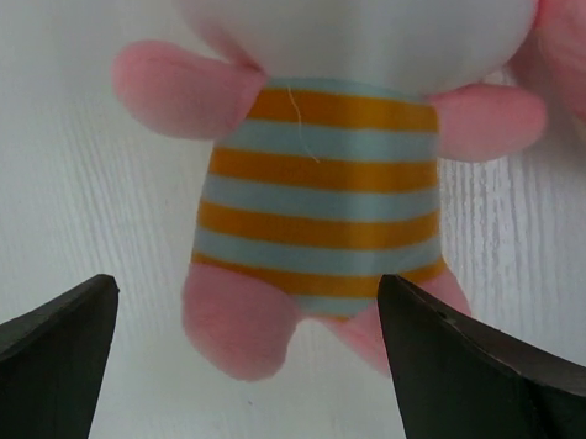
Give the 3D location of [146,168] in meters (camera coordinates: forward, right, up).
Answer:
(0.221, -0.069, 0.024)

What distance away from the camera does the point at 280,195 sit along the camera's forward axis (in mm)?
146

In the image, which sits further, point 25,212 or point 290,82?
point 25,212

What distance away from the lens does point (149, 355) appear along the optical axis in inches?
9.68

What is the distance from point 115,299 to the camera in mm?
145

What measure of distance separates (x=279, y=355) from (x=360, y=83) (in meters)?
0.087

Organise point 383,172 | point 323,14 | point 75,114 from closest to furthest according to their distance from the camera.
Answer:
point 323,14, point 383,172, point 75,114

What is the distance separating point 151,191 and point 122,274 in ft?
0.152

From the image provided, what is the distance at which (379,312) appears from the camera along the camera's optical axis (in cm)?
15.4

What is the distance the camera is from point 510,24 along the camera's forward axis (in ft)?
0.435

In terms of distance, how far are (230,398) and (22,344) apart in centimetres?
17.4

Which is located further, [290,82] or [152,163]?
[152,163]

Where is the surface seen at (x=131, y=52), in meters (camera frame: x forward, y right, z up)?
(0.128, -0.044, 0.046)

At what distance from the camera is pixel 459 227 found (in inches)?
8.16

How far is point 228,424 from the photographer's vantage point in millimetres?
249

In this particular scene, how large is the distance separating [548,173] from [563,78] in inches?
2.09

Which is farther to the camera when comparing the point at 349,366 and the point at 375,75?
the point at 349,366

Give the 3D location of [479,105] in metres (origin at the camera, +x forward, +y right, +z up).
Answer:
(0.158, 0.059, 0.036)

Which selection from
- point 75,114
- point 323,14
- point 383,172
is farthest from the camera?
point 75,114

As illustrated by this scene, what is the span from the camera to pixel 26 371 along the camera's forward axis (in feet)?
0.282

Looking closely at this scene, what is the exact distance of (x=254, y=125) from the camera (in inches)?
5.61

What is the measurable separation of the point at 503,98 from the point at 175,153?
5.30 inches
